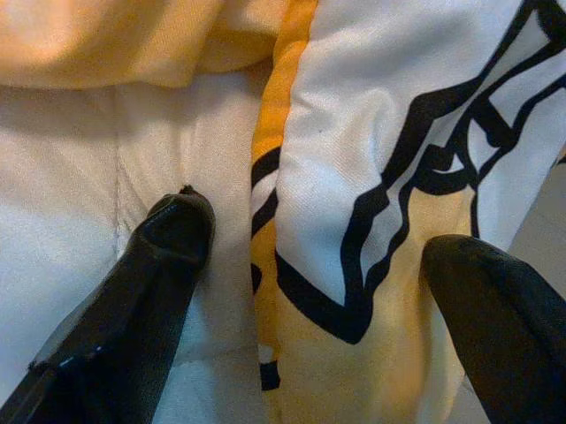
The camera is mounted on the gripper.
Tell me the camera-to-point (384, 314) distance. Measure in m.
0.085m

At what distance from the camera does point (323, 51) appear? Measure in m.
0.075m

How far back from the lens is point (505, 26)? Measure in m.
0.084m

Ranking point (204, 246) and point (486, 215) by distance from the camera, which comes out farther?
point (486, 215)

